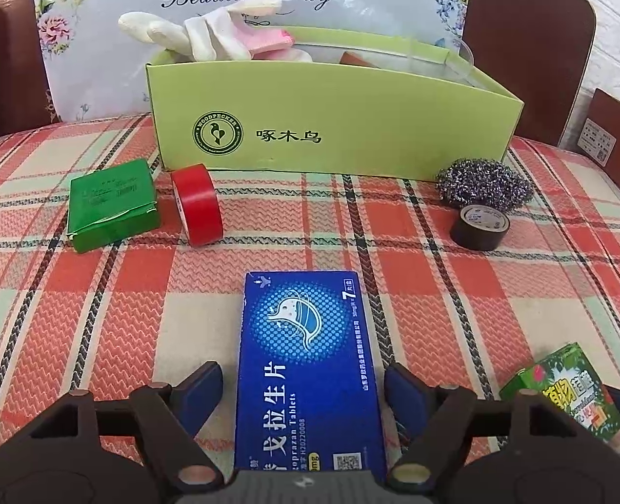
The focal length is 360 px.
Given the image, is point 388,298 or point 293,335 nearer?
point 293,335

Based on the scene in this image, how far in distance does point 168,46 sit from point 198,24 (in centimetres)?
3.6

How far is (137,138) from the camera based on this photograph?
0.304 metres

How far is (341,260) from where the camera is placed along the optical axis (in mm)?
212

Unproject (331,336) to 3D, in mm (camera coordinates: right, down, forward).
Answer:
(9, 34, 144)

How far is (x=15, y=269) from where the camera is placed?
0.182m

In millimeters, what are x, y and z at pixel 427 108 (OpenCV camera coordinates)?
(84, -104, 237)

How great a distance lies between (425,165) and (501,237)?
8.4 centimetres

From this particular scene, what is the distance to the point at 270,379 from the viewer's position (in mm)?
130

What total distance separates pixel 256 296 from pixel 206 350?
0.036 m

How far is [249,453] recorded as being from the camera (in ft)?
0.359

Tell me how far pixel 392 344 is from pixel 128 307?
140 millimetres

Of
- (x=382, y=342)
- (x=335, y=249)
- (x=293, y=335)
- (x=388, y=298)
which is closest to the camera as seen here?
(x=293, y=335)

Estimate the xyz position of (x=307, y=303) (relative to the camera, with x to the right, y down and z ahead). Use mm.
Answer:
(-1, 22, 156)

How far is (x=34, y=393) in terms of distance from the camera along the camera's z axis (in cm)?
13.0

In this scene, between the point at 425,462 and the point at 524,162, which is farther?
the point at 524,162

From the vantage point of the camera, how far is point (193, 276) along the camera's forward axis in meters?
0.194

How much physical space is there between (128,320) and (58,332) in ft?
0.142

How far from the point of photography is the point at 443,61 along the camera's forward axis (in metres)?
0.349

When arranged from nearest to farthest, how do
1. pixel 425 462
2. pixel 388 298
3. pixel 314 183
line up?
pixel 425 462 < pixel 388 298 < pixel 314 183

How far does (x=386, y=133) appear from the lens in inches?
9.99

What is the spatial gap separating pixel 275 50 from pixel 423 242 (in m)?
0.210

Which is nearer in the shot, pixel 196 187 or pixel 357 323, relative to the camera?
pixel 357 323
